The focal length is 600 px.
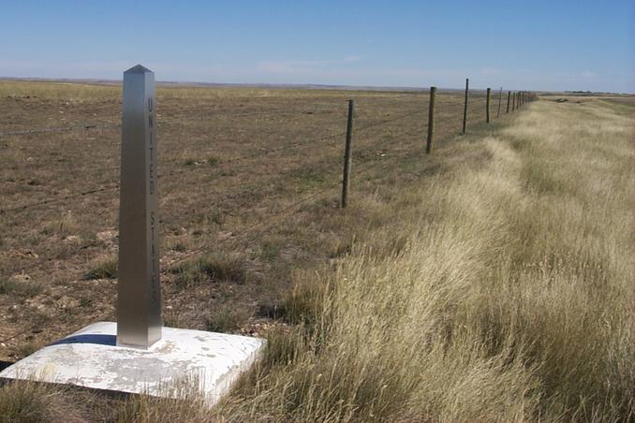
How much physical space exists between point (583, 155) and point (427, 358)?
40.1 ft

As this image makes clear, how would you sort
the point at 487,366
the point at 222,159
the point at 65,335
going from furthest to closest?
the point at 222,159
the point at 65,335
the point at 487,366

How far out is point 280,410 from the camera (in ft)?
9.07

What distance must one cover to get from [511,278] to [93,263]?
3.83 metres

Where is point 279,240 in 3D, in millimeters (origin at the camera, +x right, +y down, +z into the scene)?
(-407, 306, 6484)

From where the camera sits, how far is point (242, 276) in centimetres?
522

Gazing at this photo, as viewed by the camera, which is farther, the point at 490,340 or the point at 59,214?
the point at 59,214

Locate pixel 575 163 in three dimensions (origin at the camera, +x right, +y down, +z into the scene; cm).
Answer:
(528, -99, 1239)

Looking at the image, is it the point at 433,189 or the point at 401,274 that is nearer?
the point at 401,274

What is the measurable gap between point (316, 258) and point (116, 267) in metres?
1.86

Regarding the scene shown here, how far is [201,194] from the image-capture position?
32.1 feet

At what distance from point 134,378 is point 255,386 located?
619mm

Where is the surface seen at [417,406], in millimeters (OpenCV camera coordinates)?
(482, 944, 2926)

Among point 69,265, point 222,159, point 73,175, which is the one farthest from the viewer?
point 222,159

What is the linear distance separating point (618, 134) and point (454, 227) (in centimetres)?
2039

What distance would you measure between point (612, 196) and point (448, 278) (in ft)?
17.8

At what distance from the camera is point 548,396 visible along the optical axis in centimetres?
337

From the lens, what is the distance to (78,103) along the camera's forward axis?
3434 cm

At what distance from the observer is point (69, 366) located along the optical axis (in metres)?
3.04

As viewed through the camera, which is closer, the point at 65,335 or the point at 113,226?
the point at 65,335

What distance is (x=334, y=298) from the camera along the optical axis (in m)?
4.10

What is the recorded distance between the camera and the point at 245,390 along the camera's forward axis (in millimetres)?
3031

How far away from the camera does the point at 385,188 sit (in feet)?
31.5
